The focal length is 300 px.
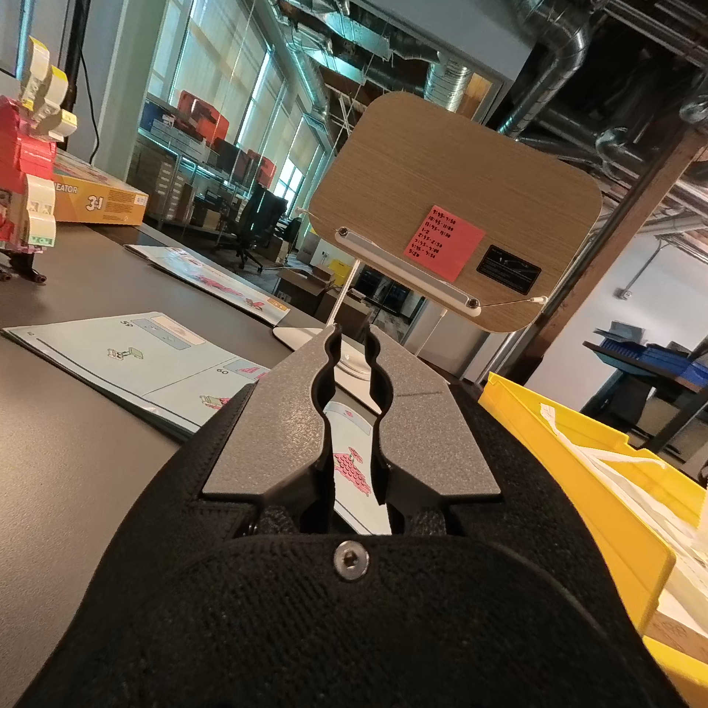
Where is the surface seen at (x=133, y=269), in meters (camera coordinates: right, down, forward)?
(-0.281, -0.108, 0.378)

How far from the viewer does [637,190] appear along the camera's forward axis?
2308 mm

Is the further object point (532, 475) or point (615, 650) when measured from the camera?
point (532, 475)

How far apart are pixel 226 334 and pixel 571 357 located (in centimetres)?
514.8

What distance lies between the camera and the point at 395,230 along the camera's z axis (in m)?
0.401

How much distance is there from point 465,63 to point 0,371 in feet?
10.620

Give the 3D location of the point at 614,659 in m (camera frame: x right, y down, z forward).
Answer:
(0.036, 0.042, 0.041)

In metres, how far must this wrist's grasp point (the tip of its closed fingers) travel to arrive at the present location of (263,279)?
3.936

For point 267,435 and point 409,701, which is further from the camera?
point 267,435

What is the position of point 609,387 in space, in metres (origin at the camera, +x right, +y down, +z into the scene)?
(1.686, 0.222, 1.958)

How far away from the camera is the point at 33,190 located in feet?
0.719

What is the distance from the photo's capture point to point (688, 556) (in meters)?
0.210

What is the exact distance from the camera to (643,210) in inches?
90.05

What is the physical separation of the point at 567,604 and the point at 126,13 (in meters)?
4.170

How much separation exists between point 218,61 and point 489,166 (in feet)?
16.981

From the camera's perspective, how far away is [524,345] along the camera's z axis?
2.720 meters

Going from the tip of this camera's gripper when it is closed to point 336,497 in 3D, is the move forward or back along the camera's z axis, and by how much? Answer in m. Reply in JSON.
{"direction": "forward", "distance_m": 0.037}

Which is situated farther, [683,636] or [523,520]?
[683,636]

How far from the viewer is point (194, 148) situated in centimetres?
305.7

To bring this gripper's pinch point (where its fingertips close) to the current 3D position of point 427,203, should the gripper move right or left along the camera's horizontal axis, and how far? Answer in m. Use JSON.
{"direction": "right", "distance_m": 0.099}

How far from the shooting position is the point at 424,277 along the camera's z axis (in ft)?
1.211

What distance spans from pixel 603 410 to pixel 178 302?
2918 millimetres

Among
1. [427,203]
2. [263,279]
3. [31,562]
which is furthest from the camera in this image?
[263,279]

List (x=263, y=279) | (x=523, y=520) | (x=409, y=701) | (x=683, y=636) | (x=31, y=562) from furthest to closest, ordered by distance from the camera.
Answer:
(x=263, y=279) → (x=683, y=636) → (x=31, y=562) → (x=523, y=520) → (x=409, y=701)

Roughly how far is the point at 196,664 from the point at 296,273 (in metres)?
3.209

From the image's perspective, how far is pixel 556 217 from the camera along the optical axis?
1.235 ft

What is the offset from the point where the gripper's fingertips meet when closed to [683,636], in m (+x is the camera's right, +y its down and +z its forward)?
(0.187, 0.173, 0.015)
